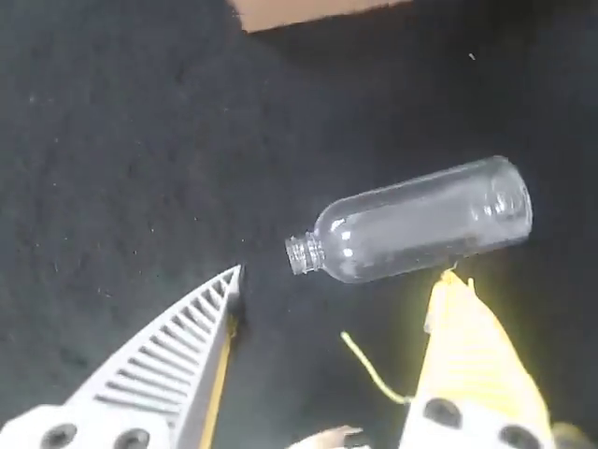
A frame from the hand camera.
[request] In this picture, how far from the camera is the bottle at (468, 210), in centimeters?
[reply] 20.1 cm or so.
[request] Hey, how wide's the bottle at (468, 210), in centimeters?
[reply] I'd say 4.4 cm.
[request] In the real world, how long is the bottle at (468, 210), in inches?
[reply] Somewhere around 4.6 in.
